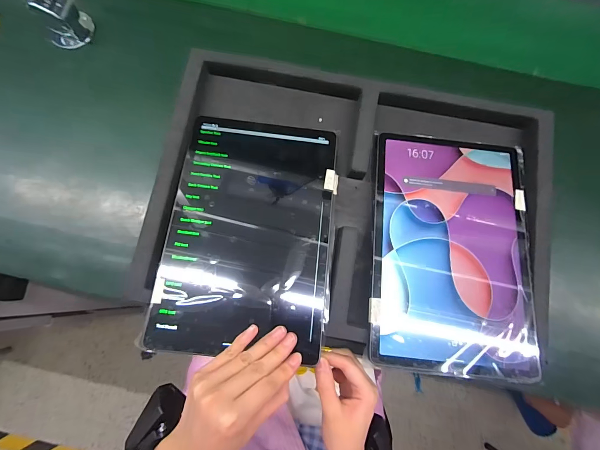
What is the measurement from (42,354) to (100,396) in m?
0.266

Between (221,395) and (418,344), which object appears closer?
(221,395)

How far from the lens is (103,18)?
0.402 meters

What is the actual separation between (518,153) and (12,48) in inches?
25.70

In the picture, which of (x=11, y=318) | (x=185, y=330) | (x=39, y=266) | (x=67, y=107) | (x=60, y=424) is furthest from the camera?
(x=60, y=424)

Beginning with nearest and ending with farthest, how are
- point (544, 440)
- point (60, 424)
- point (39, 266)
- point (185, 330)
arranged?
point (185, 330) → point (39, 266) → point (544, 440) → point (60, 424)

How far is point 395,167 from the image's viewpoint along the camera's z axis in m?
0.355

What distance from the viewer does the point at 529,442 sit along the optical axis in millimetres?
894

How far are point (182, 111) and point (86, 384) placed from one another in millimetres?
1251

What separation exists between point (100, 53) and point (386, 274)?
0.461 metres

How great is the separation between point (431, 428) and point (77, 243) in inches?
43.82

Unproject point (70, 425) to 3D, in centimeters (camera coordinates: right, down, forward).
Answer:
(-82.4, 71.9, 109.3)

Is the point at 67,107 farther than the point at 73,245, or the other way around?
the point at 67,107

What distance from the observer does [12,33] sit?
396 mm

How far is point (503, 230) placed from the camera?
0.344 metres

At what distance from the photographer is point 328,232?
1.069ft

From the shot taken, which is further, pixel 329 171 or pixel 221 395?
pixel 329 171

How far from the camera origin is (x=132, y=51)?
0.408 meters

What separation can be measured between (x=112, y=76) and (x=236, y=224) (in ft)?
0.924

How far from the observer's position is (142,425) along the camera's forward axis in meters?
0.309

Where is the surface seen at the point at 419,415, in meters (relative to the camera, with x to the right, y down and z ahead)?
(0.383, 0.613, 0.980)

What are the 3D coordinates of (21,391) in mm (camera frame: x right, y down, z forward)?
(-1033, 619, 1128)

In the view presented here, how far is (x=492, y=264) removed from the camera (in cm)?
33.1
